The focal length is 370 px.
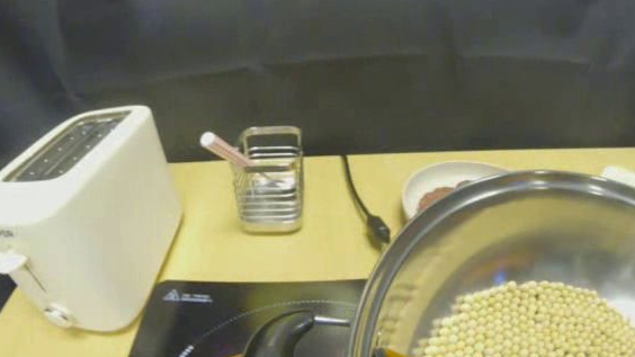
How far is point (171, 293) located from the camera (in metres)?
0.28

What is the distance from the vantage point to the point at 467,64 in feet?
1.87

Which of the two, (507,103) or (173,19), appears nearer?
(173,19)

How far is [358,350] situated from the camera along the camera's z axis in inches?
4.85

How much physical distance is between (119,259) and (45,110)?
0.48 meters

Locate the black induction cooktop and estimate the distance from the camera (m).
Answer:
[212,319], 0.260 m

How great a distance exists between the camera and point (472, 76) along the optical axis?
0.58m

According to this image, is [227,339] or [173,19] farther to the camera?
[173,19]

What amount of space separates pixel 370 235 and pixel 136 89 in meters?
0.47

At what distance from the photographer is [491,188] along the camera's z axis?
20.6 centimetres

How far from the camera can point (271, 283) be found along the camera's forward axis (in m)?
0.29

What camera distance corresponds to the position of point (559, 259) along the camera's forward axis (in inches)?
8.51

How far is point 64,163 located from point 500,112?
27.07 inches

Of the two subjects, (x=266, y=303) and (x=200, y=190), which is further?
(x=200, y=190)

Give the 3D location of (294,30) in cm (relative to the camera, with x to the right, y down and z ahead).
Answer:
(-3.7, -26.7, 53.0)

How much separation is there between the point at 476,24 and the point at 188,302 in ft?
2.05

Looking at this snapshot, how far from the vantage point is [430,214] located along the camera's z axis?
0.623 feet

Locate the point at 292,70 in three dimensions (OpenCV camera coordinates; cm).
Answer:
(-4.2, -20.2, 56.8)
